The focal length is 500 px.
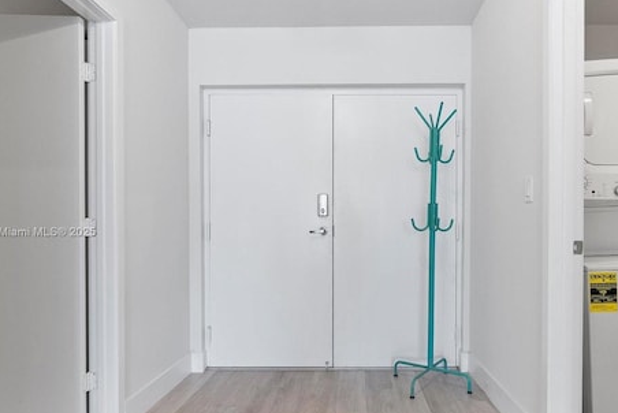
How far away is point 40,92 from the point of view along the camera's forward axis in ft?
7.71

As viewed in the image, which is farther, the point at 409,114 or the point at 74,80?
the point at 409,114

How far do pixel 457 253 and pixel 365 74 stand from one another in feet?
4.41

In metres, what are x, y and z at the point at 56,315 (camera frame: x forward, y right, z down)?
(2.32, -1.12, 0.49)

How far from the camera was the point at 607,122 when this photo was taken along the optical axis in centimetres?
226

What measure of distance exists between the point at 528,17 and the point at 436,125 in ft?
3.79

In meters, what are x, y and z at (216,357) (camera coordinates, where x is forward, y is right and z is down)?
(3.43, -0.62, 1.04)

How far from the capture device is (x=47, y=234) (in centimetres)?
233

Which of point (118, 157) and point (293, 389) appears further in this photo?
point (293, 389)

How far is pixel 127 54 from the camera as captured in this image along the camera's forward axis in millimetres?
2591

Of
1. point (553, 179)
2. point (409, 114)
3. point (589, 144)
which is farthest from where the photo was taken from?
point (409, 114)

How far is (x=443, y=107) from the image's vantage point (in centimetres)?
333

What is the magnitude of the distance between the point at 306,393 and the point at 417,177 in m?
1.56

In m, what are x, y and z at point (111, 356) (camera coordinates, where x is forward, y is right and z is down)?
(2.35, -0.90, 0.69)

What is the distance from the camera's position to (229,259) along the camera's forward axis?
3453mm

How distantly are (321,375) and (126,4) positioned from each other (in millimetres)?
2381

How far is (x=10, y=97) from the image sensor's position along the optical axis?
2338 millimetres

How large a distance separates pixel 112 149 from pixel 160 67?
0.79 m

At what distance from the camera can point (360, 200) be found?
337 cm

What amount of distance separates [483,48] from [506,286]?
146 centimetres

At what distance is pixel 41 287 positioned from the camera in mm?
2312

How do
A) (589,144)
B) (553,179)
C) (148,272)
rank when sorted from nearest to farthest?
(553,179) → (589,144) → (148,272)

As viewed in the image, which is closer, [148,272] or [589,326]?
[589,326]
